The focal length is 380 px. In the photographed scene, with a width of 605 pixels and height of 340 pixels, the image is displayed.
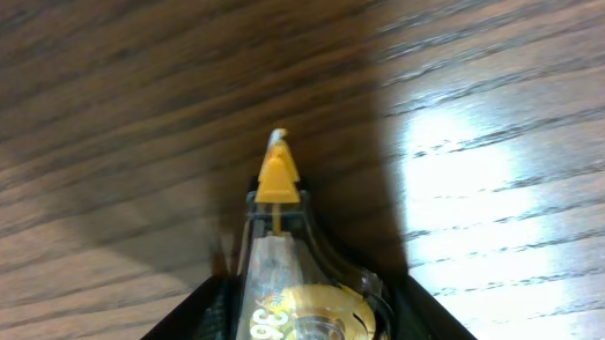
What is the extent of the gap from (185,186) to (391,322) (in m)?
0.055

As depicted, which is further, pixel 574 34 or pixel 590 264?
pixel 590 264

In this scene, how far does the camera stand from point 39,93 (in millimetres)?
69

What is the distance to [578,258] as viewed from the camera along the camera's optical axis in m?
0.089

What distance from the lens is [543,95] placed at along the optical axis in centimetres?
6.7

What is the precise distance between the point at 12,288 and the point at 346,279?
0.291 ft

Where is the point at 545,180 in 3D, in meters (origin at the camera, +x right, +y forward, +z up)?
(0.050, 0.077, -0.002)

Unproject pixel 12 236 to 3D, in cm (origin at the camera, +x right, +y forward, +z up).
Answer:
(-6.9, 8.9, -1.6)

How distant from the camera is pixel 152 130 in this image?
0.237 feet

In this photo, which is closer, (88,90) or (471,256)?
(88,90)

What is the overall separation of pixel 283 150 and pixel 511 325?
0.275 ft

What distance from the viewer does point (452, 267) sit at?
0.091 metres

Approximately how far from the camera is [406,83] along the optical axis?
0.066 meters

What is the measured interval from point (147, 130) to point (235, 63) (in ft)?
0.074

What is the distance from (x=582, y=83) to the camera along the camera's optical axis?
0.216ft

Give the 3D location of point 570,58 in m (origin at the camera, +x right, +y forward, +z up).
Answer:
(0.046, 0.063, 0.019)

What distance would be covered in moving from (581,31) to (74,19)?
0.084 metres

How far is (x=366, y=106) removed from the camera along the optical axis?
69 millimetres

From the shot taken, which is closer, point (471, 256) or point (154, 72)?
point (154, 72)

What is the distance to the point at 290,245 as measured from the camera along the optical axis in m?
0.076
